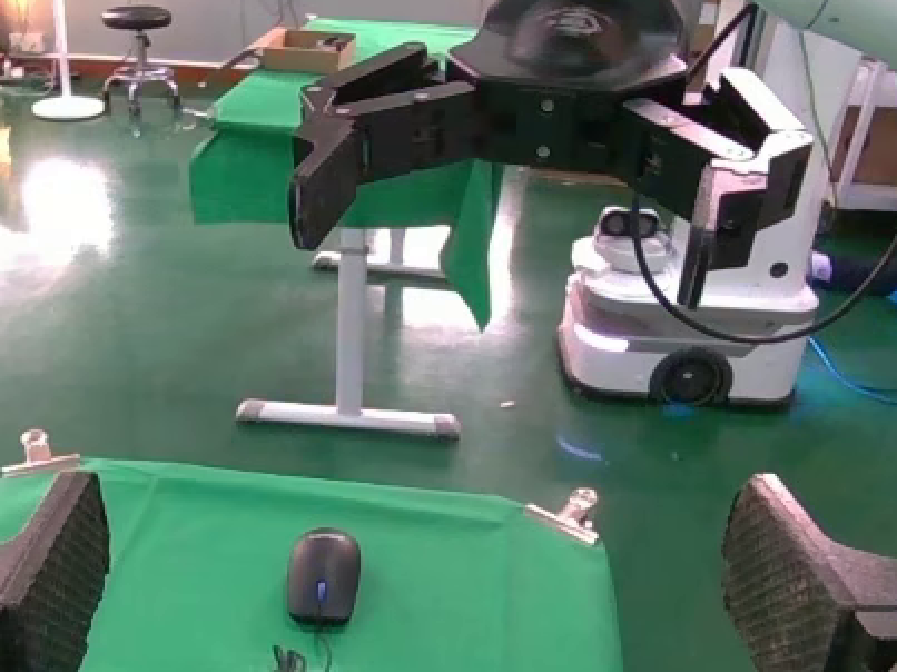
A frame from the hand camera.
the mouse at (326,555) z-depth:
804 millimetres
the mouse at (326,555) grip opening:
58 millimetres
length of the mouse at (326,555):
84 millimetres
